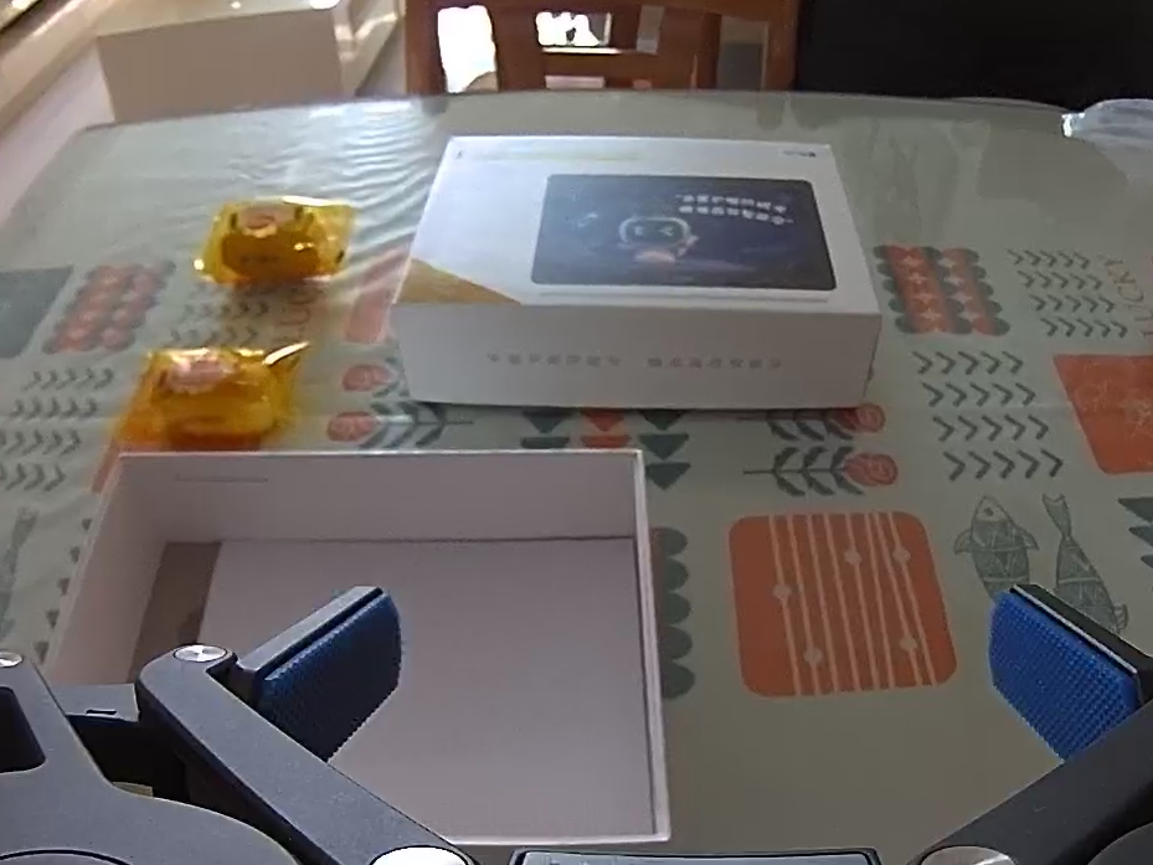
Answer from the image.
To fit around the box located at x=629, y=272, the fingers should spread 24 cm.
From the lens, the box located at x=629, y=272 is about 48 cm away.
The range from the camera to the black garment located at x=891, y=20 is 85 cm.
